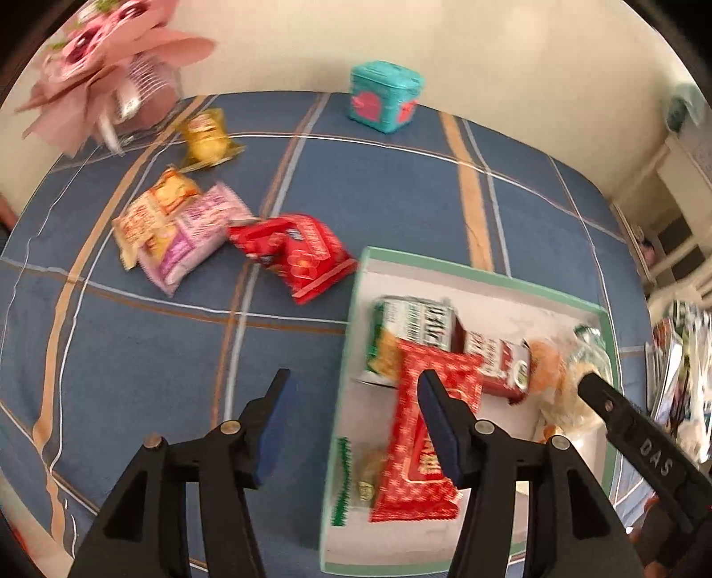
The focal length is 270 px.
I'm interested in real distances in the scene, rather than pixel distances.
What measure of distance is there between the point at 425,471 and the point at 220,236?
0.22 metres

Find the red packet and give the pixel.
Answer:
(426, 436)

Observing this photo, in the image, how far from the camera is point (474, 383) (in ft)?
0.51

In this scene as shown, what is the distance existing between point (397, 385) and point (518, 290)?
0.15 meters

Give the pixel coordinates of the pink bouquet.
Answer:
(106,58)

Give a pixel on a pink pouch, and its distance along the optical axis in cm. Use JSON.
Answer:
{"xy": [192, 235], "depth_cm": 18.0}

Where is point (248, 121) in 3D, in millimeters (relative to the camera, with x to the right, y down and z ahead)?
(-146, -252, 292)

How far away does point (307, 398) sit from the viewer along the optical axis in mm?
180

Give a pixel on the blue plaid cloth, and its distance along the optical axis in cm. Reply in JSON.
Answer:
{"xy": [400, 187], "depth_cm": 26.6}

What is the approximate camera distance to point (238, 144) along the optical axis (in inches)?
9.40

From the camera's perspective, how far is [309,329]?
0.20 meters

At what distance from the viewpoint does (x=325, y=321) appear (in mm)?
203

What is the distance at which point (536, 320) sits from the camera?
8.97 inches

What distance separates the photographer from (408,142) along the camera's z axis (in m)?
0.30

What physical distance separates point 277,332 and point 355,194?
15.4 cm

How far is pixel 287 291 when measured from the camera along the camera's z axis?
0.21 metres

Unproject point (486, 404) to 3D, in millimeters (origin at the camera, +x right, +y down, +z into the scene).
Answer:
(106, 80, 191)

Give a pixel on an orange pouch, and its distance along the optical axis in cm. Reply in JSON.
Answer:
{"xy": [155, 213], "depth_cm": 19.4}

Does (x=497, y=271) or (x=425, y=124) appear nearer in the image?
(x=497, y=271)

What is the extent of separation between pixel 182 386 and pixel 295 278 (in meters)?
0.12

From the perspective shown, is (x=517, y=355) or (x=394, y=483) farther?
(x=517, y=355)

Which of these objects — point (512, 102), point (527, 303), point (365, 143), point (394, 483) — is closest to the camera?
point (394, 483)

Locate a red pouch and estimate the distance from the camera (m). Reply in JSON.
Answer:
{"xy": [298, 253], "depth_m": 0.175}
